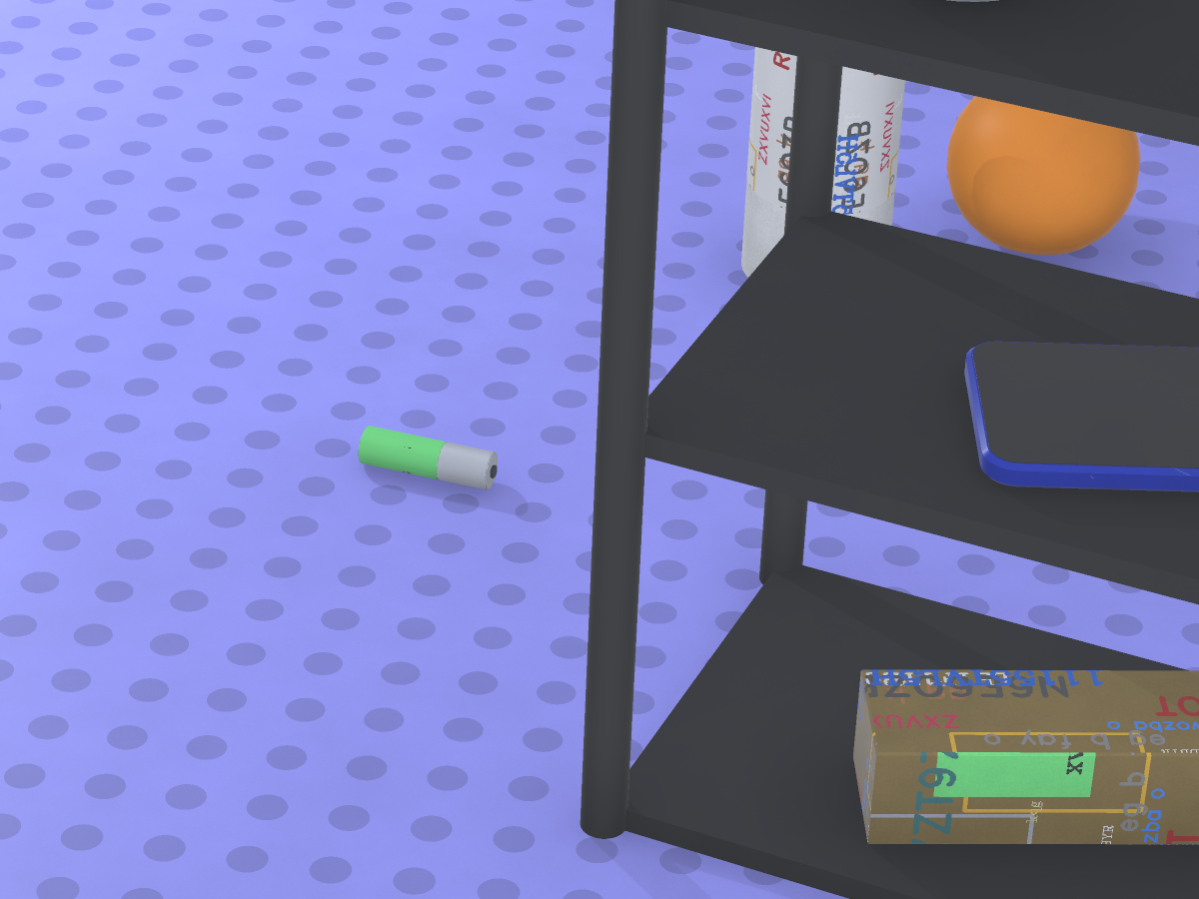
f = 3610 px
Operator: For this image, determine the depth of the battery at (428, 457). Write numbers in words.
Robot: one hundred thirty-two centimetres
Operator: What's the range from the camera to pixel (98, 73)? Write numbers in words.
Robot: one hundred sixty centimetres
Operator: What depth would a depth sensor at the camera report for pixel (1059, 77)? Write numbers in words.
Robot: ninety-seven centimetres
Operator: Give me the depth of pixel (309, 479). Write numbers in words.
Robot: one hundred thirty-three centimetres
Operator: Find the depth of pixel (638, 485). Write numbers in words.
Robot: one hundred eight centimetres
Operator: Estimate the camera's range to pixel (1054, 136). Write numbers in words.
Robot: one hundred forty-four centimetres
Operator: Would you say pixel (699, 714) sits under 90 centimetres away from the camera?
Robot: no
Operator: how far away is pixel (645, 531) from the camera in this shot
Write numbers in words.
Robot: one hundred thirty centimetres
